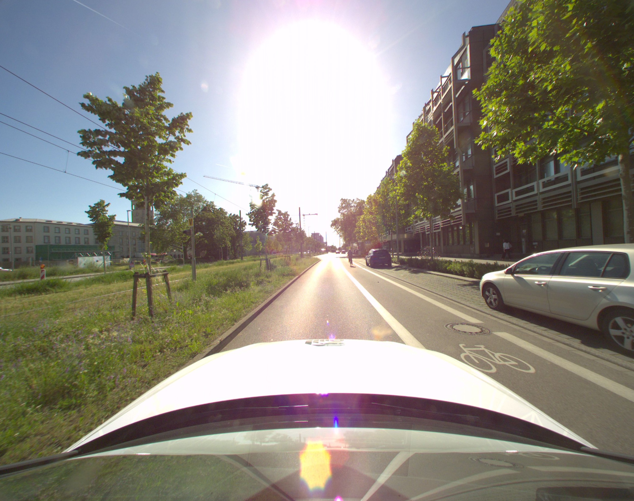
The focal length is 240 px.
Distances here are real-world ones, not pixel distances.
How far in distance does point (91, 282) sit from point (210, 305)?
1477cm

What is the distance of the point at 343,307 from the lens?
6.59 meters

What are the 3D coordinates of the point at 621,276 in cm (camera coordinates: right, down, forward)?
(422, 37, 333)

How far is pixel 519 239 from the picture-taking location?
2000cm

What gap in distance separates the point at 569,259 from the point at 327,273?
14.5 m

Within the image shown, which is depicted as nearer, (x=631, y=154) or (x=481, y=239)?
(x=631, y=154)

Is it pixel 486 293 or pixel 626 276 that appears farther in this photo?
pixel 486 293

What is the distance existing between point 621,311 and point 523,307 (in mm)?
1690

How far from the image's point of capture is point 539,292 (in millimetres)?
4514

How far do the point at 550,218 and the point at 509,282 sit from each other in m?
17.7

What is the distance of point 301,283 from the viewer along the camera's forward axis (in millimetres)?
12155

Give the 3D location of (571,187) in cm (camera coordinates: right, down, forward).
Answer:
(1489, -362, 1411)

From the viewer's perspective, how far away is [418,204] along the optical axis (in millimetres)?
14771

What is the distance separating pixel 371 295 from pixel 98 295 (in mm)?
11097

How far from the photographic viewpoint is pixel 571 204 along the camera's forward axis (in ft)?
46.2

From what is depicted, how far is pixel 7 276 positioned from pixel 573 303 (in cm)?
3785

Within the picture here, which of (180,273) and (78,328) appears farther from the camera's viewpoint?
(180,273)

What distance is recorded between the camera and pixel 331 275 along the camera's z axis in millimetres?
15924

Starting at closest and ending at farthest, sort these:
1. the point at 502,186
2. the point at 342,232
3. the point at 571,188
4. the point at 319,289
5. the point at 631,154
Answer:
the point at 631,154 < the point at 319,289 < the point at 571,188 < the point at 502,186 < the point at 342,232

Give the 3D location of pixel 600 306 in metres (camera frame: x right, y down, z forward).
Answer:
(4.16, 0.85, 3.54)

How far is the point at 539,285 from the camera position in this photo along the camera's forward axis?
14.8ft

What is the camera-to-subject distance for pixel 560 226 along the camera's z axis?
16.3 m

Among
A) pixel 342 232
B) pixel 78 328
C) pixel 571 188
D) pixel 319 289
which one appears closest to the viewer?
pixel 78 328
